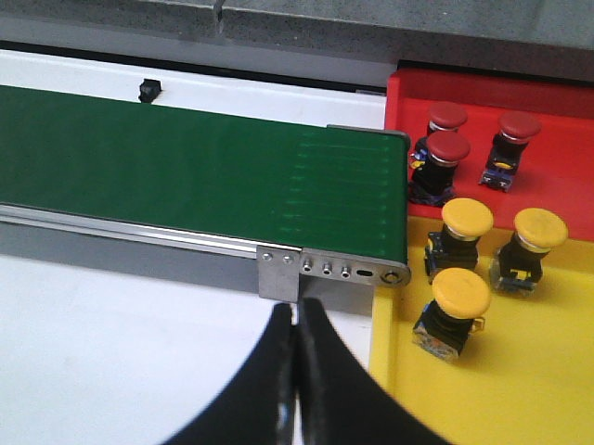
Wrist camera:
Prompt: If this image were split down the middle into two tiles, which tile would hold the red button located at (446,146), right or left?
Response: Right.

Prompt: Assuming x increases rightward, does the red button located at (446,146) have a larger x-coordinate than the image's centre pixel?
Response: Yes.

